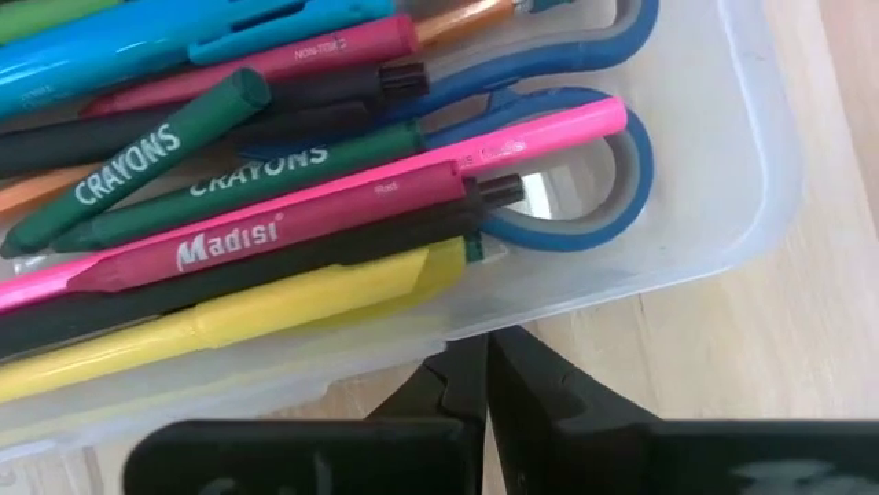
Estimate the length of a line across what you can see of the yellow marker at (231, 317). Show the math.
Real span ≈ 1.0 cm
Edges: (226, 296), (237, 342)
Span in pixels = √((237 − 226)² + (342 − 296)²) = 47 px
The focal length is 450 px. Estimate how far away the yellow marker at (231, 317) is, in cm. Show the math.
Distance from the camera = focal length × real span ÷ span in pixels = 450 × 1.0 ÷ 47 = 9.6 cm
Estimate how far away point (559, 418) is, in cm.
5.9
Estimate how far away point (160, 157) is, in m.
0.087
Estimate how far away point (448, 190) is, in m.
0.088
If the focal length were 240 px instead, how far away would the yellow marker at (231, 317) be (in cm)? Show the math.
Distance from the camera = focal length × real span ÷ span in pixels = 240 × 1.0 ÷ 47 = 5.1 cm
